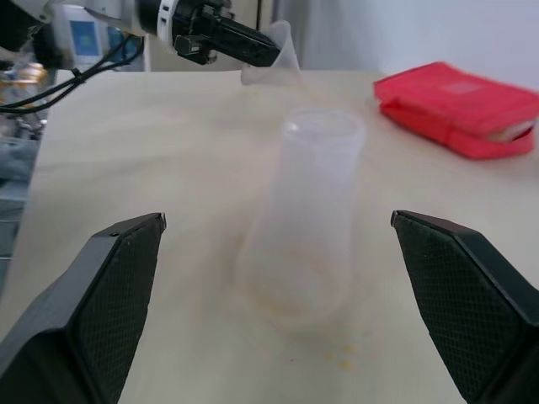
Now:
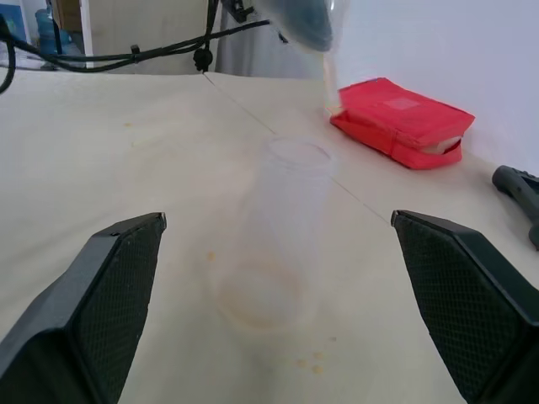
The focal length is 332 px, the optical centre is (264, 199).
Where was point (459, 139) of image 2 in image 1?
[531, 125]
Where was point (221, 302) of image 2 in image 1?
[247, 290]
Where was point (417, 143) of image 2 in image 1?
[477, 130]
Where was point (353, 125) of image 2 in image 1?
[404, 113]
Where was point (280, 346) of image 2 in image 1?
[305, 338]
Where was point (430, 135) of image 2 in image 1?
[493, 121]
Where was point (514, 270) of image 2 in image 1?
on the gripper
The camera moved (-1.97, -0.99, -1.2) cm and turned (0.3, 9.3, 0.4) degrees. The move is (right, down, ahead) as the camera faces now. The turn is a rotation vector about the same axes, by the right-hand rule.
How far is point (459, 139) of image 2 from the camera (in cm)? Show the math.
In image 1: (531, 125)
Lens distortion: small
With the camera's turn undone = (531, 125) rotated by (-0.3, -9.3, -0.4) degrees = (451, 133)
Shift in x = 451 - 459 = -8 px, too small to triangulate
Estimated depth ≈ 61.7 cm
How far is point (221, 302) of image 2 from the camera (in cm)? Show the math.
In image 1: (247, 290)
Lens distortion: small
With the camera's turn undone = (247, 290) rotated by (-0.3, -9.3, -0.4) degrees = (193, 294)
Shift in x = 193 - 221 = -28 px
Pixels from centre = 193 - 264 = -71 px
Depth = (focal length · move right - pixels from centre · move ahead) / shift = (332 · (-1.97) - (-71) · (-1.2)) / (-28) = (-654.04 - 85.2) / (-28) = -739.24 / (-28) = 26.4 cm
